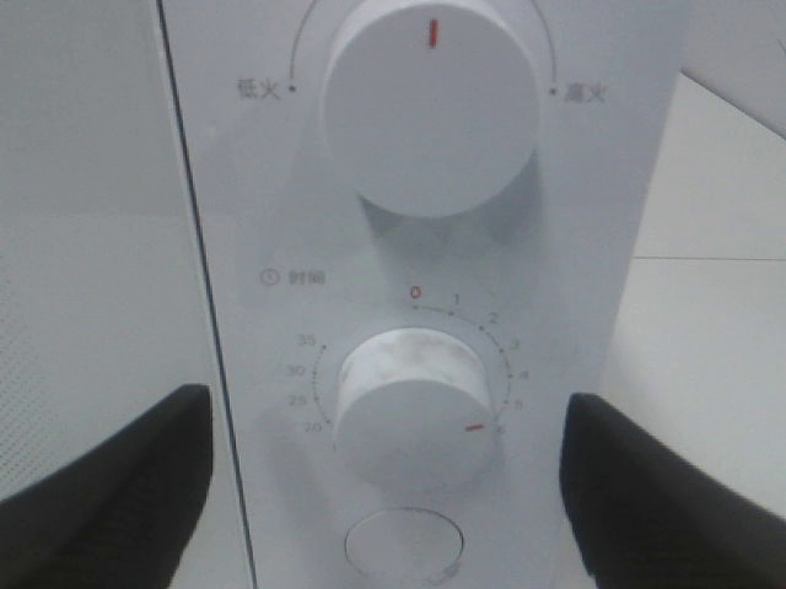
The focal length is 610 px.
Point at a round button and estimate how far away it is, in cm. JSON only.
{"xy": [405, 545], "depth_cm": 18.2}
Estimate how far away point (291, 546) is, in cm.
17.9
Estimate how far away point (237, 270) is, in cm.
12.9
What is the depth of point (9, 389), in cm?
14.5
